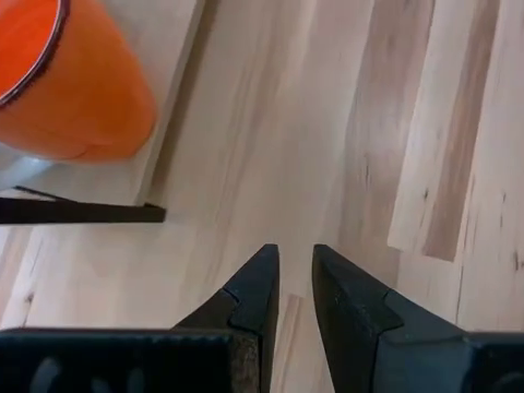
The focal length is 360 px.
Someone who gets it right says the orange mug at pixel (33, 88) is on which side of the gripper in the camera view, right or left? Left.
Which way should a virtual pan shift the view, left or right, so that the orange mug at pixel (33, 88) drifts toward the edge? Right.
